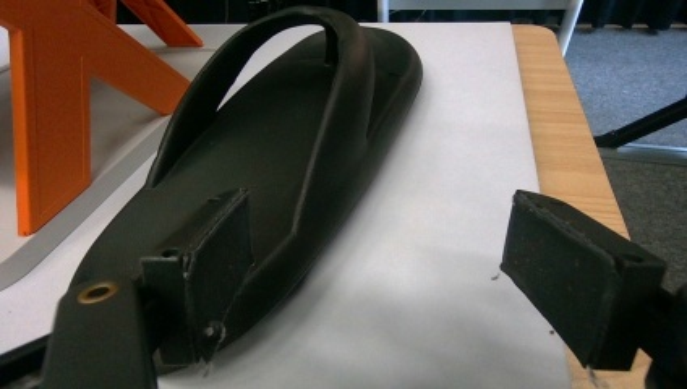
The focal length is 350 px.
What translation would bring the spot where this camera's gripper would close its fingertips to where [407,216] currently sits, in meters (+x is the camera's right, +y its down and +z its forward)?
(0.023, 0.004, 0.060)

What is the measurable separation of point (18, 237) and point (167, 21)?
246 mm

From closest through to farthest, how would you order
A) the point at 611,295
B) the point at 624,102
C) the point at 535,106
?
the point at 611,295
the point at 535,106
the point at 624,102

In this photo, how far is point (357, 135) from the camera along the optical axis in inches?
6.45

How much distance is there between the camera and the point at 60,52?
0.555 feet

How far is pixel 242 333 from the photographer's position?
11.8cm

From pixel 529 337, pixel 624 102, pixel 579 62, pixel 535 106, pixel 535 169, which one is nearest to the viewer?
pixel 529 337

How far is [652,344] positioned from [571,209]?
0.032 metres

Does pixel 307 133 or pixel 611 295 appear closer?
pixel 611 295

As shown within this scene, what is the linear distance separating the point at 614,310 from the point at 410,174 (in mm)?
134

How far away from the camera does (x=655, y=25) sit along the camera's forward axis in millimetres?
1763

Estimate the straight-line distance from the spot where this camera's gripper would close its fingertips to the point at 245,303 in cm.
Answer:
5.2

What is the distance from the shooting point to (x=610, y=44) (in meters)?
1.694

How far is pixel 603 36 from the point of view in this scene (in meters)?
1.759

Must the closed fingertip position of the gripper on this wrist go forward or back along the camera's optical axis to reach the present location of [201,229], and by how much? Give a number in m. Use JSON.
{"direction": "back", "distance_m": 0.037}

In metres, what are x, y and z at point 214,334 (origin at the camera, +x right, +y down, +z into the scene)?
(-0.027, 0.030, 0.075)

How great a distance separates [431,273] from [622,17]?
233.1cm

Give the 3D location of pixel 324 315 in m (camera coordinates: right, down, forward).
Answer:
(-0.007, 0.047, 0.138)

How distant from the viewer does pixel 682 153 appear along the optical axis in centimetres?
104.1

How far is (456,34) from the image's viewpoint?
336 millimetres

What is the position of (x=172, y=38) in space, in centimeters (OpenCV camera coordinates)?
(-16.8, -15.4, 34.5)

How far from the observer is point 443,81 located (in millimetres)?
270

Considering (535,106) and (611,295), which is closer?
(611,295)

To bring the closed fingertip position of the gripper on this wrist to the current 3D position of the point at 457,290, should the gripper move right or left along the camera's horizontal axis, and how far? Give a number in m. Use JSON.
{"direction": "right", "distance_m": 0.037}

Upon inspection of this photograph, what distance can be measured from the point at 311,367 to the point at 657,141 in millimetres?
1415
